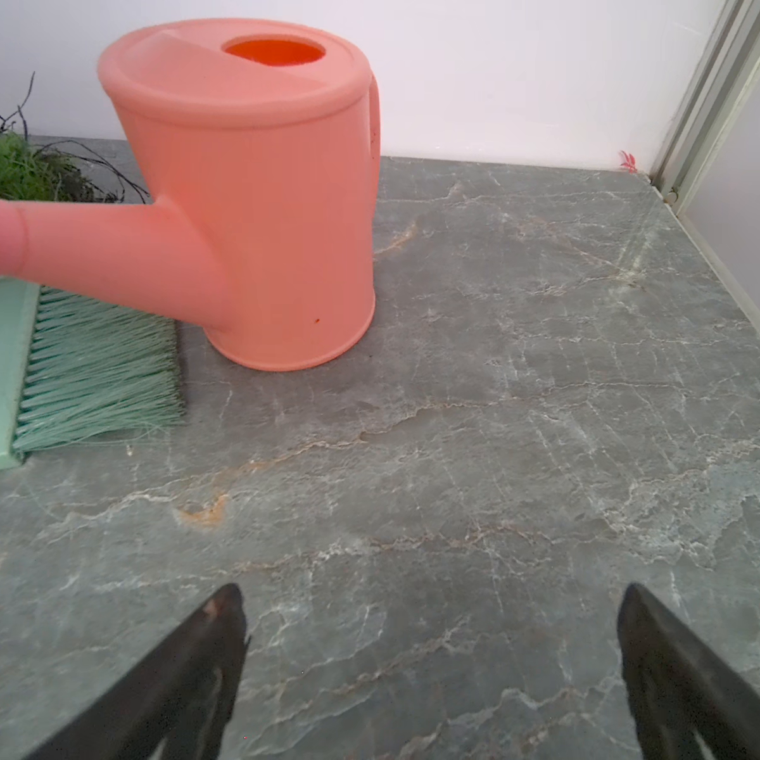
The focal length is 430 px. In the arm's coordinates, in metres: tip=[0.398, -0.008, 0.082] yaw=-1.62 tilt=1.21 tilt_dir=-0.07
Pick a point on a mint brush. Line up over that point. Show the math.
Mint brush: pixel (15, 376)
Going straight down, the gripper lands at: (418, 673)
Error right in the picture ≈ -0.188 m
Error up in the picture ≈ 0.102 m
Picture right, in the arm's axes = (cos(yaw), sin(yaw)) = (cos(-1.62), sin(-1.62)) = (-0.049, -0.999)
Picture up, in the arm's axes = (-sin(yaw), cos(yaw)) = (0.999, -0.049)
Move = error right × picture right + error up × picture up = -0.188 × (-0.049, -0.999) + 0.102 × (0.999, -0.049) = (0.111, 0.183) m
Goal = tip + move = (0.398, -0.008) + (0.111, 0.183) = (0.509, 0.175) m
Length of the move = √(0.111² + 0.183²) = 0.214 m
Lined up before the move (within 0.02 m)? 0.214 ≥ 0.02, so no
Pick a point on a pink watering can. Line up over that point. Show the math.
Pink watering can: pixel (263, 198)
Going straight down, the gripper lands at: (418, 673)
Error right in the picture ≈ -0.061 m
Error up in the picture ≈ 0.114 m
Picture right, in the arm's axes = (cos(yaw), sin(yaw)) = (cos(-1.62), sin(-1.62)) = (-0.049, -0.999)
Picture up, in the arm's axes = (-sin(yaw), cos(yaw)) = (0.999, -0.049)
Move = error right × picture right + error up × picture up = -0.061 × (-0.049, -0.999) + 0.114 × (0.999, -0.049) = (0.117, 0.055) m
Goal = tip + move = (0.398, -0.008) + (0.117, 0.055) = (0.515, 0.047) m
Length of the move = √(0.117² + 0.055²) = 0.129 m
Lined up before the move (within 0.02 m)? 0.129 ≥ 0.02, so no
